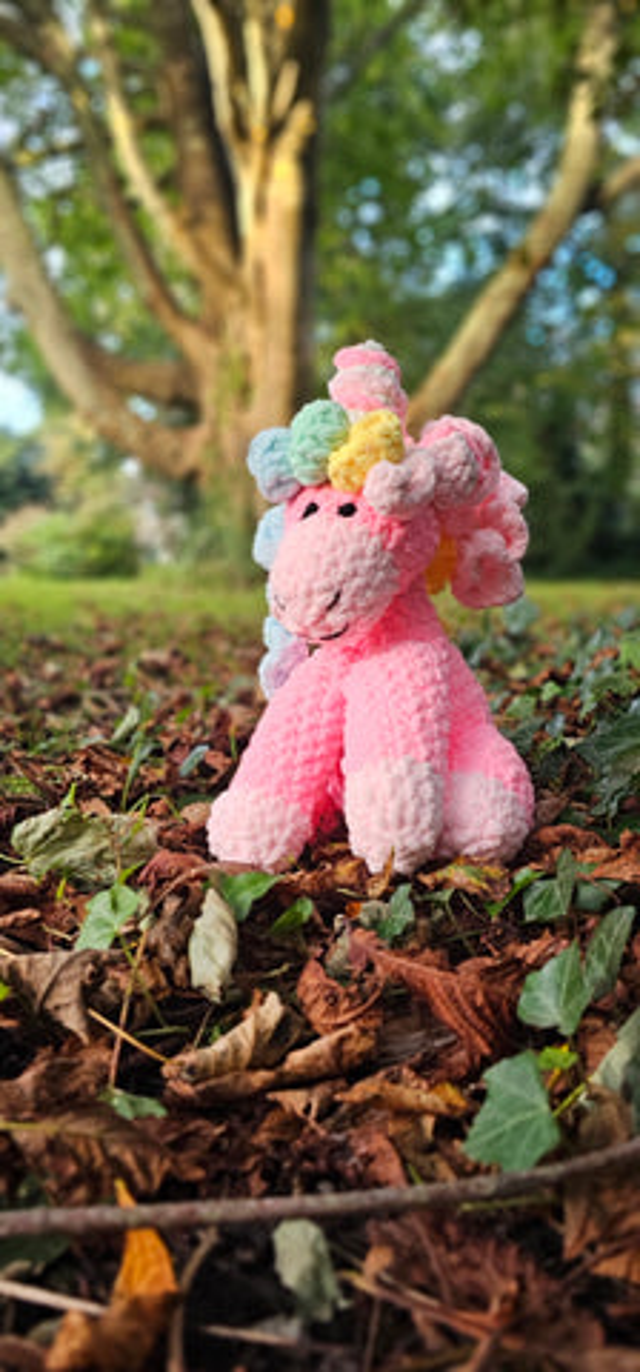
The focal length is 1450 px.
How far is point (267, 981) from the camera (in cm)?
60.1
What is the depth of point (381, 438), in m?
0.64
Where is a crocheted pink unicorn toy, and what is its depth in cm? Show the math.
Position in the image: (375, 635)
Edge pixels: (375, 870), (381, 350)
Size in the image = sqrt((381 - 375)^2 + (870 - 350)^2) = 520 px
Real size ≈ 23.7 cm
Depth = focal length * real size / size in the image = 1450 * 23.7 / 520 = 66.1 cm
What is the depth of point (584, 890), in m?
0.61
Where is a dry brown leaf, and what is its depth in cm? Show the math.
Position in the image: (287, 1073)
Edge pixels: (170, 1099), (375, 1041)
Size in the image = sqrt((375 - 170)^2 + (1099 - 1041)^2) = 213 px
Real size ≈ 8.1 cm
Depth = focal length * real size / size in the image = 1450 * 8.1 / 213 = 55.1 cm
